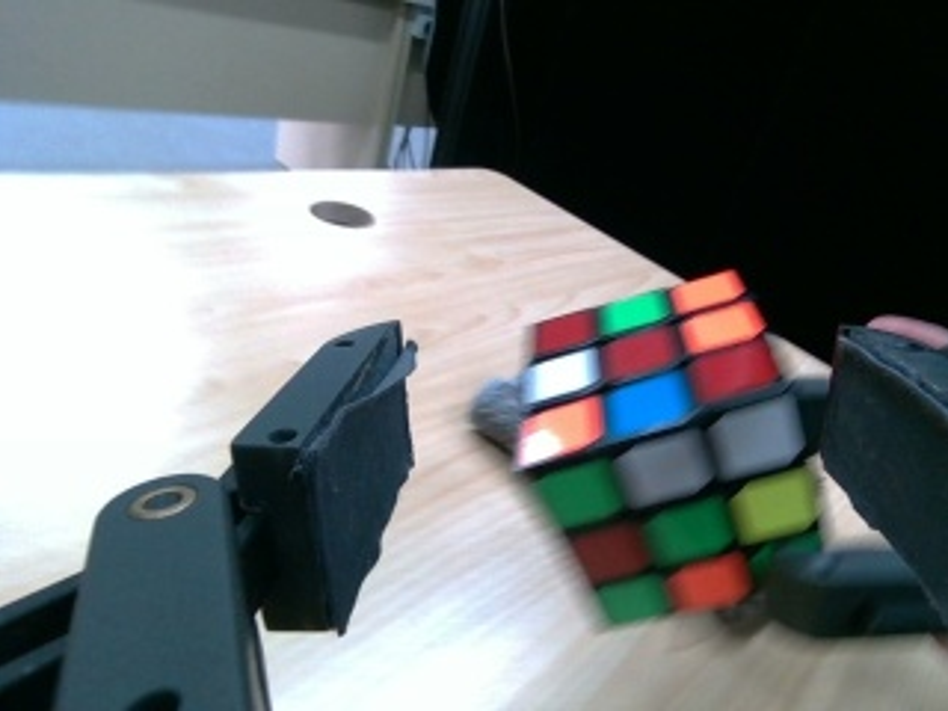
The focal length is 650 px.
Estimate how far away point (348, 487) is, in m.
0.077
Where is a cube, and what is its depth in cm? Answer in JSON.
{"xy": [659, 445], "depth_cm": 13.8}
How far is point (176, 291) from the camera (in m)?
0.352
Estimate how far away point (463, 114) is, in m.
1.538
